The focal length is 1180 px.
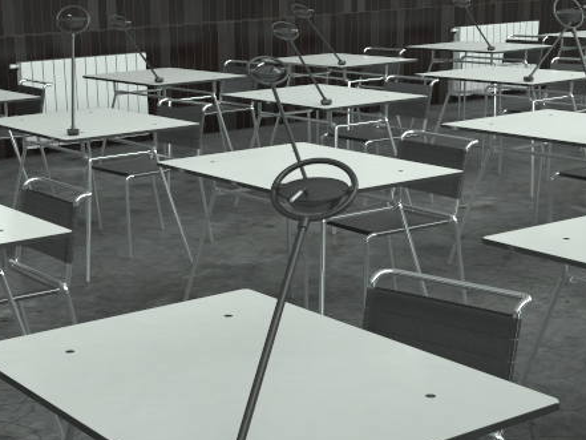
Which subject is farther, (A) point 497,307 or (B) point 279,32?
(B) point 279,32

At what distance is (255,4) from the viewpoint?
961 cm

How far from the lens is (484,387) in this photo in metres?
2.08

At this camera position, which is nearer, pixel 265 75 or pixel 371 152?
pixel 265 75

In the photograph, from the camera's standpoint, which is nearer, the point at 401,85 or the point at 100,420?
the point at 100,420

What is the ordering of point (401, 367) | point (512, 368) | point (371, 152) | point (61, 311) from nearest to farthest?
1. point (401, 367)
2. point (512, 368)
3. point (61, 311)
4. point (371, 152)

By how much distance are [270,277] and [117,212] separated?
1.67m

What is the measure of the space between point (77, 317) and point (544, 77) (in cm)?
350

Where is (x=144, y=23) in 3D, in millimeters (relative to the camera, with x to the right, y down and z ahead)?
(-1138, -1501, 8993)

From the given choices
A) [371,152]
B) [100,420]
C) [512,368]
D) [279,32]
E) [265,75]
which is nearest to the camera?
[100,420]

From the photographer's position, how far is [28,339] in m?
2.34

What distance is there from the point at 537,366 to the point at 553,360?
87 millimetres

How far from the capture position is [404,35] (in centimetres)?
1068

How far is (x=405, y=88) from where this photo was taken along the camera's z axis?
677cm

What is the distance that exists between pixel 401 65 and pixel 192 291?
609 cm

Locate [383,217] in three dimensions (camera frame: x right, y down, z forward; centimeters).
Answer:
(34, -1, 455)

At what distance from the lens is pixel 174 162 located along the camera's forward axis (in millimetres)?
4368

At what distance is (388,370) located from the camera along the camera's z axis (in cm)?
217

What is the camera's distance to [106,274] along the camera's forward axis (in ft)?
17.4

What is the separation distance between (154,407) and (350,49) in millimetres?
8550

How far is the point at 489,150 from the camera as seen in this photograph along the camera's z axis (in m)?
5.26

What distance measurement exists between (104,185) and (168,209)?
896mm

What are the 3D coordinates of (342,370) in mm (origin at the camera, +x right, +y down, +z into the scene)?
(89, 275, 2167)
